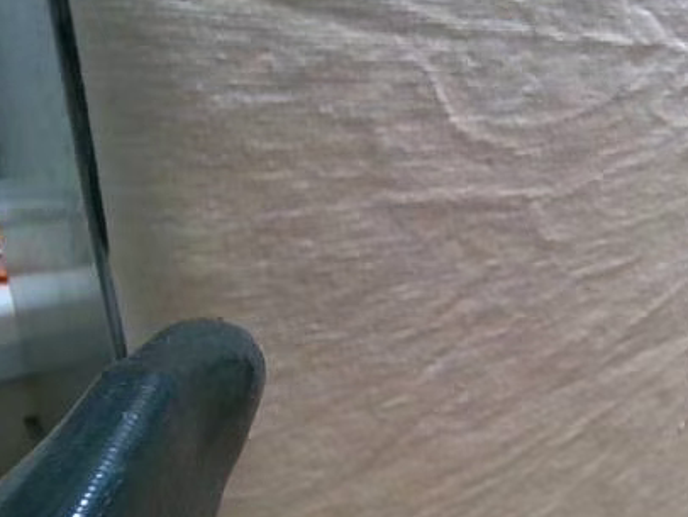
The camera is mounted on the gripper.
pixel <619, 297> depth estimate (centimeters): 27.8
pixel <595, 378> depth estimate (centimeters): 28.0
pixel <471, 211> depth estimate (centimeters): 22.8
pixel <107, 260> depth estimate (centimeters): 19.7
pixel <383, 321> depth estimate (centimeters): 21.8
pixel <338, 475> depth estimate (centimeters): 22.0
